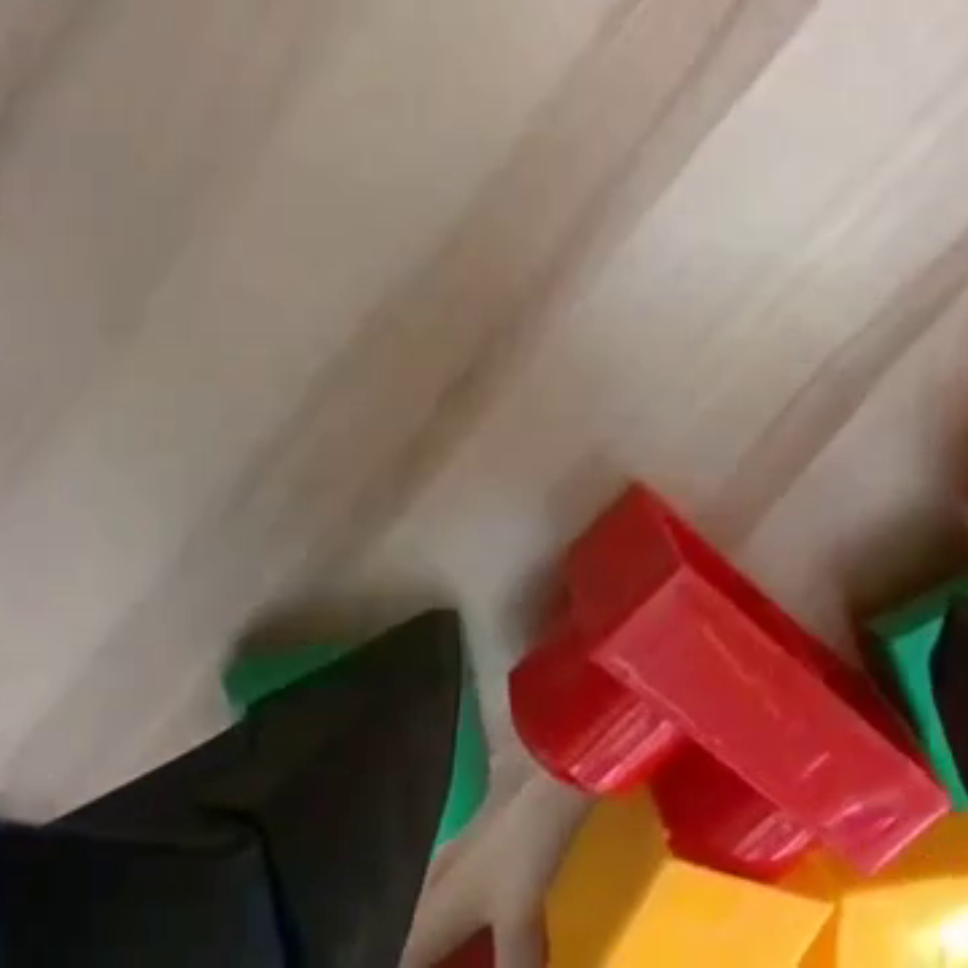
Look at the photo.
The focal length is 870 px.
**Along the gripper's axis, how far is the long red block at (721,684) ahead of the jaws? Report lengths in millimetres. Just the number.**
6

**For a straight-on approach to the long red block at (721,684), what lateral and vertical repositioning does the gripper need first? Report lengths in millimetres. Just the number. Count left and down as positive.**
[-5, 11]

